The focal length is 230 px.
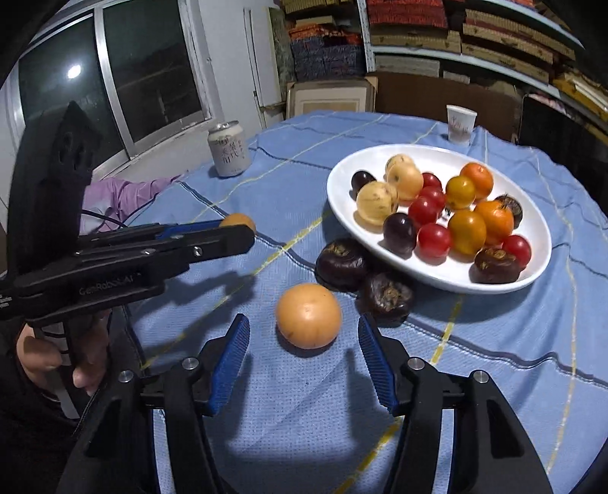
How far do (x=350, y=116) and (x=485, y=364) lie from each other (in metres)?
0.705

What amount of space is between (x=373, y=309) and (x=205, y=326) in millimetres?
129

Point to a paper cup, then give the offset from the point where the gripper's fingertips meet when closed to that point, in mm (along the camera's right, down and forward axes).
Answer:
(461, 124), offset (332, -326, 227)

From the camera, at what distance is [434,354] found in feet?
0.430

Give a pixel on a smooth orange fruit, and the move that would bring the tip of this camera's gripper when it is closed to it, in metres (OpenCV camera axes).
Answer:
(309, 316), offset (0.001, -0.003, 0.003)

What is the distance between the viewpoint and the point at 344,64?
113.5 centimetres

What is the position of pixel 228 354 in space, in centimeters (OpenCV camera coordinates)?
(-3.1, 3.8, 8.5)

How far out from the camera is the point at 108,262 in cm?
6.6

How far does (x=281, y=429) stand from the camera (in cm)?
11.2

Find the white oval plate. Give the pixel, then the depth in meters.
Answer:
(342, 171), 0.255 meters

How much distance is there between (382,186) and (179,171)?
1339 mm

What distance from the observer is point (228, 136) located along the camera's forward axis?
32.3 centimetres

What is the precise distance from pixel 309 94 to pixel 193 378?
1685 millimetres

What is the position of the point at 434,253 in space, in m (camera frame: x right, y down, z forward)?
(0.103, -0.004, 0.168)

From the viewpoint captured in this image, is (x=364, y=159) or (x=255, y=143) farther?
(x=255, y=143)

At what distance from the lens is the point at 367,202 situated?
7.66 inches

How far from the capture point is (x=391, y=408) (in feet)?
0.209

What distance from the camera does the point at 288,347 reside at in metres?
0.152

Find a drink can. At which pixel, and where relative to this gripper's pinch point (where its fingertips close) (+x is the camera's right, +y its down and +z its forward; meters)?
[228,150], offset (-0.126, -0.213, 0.208)

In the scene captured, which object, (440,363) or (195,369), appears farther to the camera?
(440,363)

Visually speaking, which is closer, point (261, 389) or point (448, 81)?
point (261, 389)
